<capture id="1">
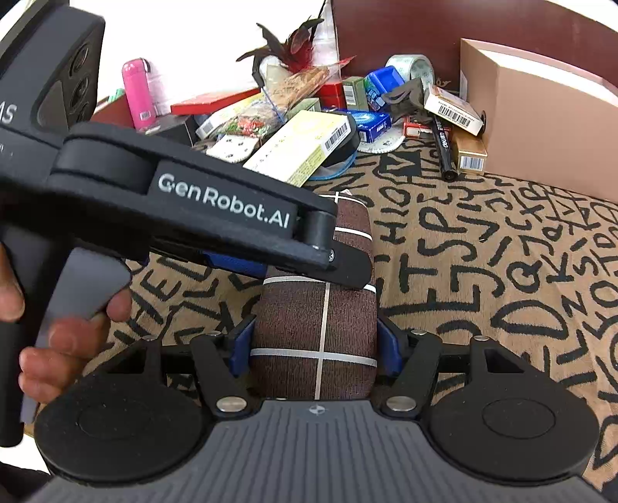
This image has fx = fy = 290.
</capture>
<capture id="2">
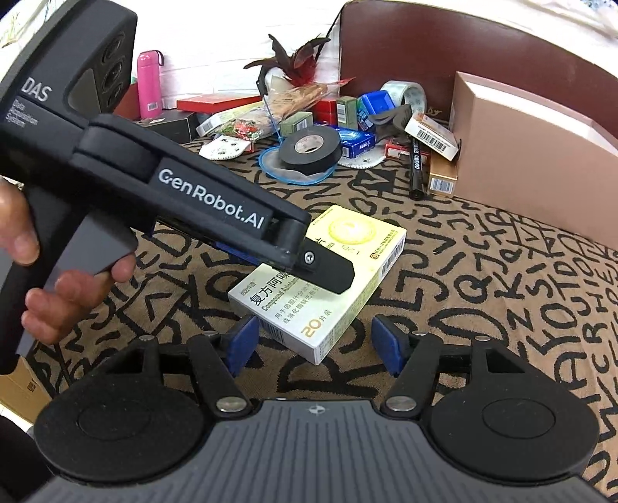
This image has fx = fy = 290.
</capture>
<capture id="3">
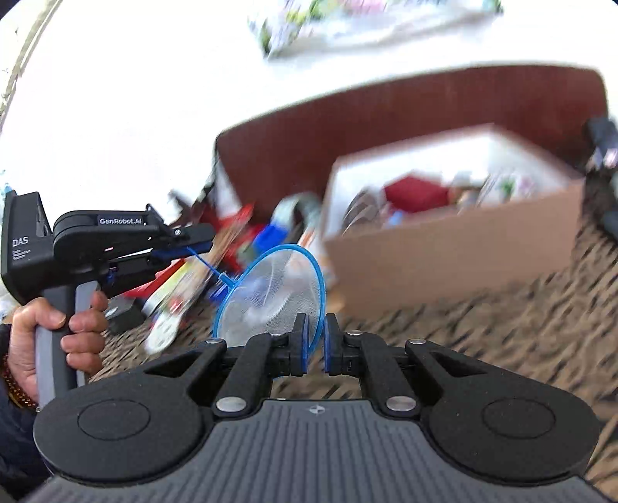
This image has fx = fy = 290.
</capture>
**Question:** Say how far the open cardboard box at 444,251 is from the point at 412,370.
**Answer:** 20.7 cm

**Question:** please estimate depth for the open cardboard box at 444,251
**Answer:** 26.2 cm

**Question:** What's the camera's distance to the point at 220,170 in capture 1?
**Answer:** 6.0 cm

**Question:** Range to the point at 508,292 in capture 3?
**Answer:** 27.1 cm

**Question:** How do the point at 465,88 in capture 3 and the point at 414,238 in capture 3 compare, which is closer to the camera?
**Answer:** The point at 414,238 in capture 3

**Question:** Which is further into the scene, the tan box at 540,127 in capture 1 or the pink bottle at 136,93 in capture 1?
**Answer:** The pink bottle

